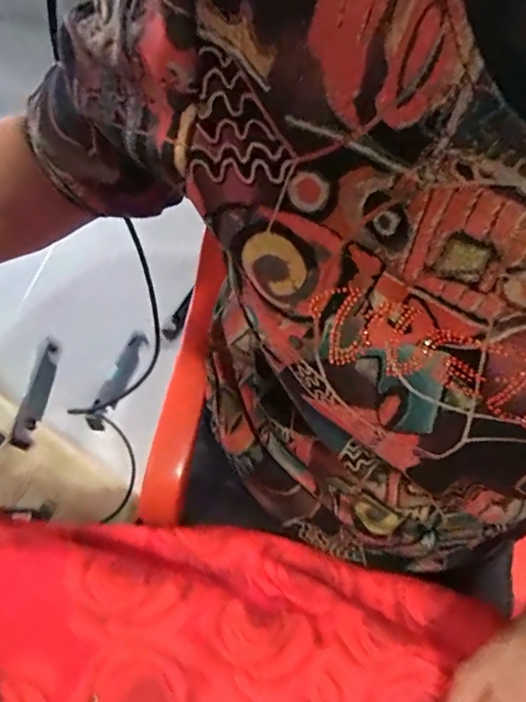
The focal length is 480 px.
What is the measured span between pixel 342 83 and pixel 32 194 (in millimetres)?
228

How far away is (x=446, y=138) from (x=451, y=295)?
57 millimetres

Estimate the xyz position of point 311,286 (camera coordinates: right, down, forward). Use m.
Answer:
(0.022, -0.029, 0.221)

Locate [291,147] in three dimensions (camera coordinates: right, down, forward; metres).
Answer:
(0.011, -0.079, 0.191)

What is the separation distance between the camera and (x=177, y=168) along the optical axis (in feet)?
0.759

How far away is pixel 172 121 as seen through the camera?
22.4 cm

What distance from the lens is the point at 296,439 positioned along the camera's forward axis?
33.5cm

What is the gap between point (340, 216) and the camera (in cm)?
20.2

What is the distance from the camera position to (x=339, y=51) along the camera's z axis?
16.9 cm

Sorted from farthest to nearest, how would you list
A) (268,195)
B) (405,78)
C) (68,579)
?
1. (68,579)
2. (268,195)
3. (405,78)

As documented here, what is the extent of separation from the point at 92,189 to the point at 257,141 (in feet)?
0.485

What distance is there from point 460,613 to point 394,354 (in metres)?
0.260

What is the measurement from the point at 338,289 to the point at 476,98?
3.48 inches

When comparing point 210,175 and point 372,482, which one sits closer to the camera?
point 210,175

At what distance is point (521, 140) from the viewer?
15.0 cm

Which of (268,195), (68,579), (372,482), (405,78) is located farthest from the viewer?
(68,579)

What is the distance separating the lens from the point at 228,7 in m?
0.174

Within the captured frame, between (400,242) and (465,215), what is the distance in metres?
0.026

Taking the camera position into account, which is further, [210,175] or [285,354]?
[285,354]

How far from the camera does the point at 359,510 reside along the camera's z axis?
1.183 ft

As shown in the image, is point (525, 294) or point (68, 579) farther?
point (68, 579)

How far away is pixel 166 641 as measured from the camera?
319mm

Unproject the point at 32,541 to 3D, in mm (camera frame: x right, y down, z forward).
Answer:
(-177, 146, 350)
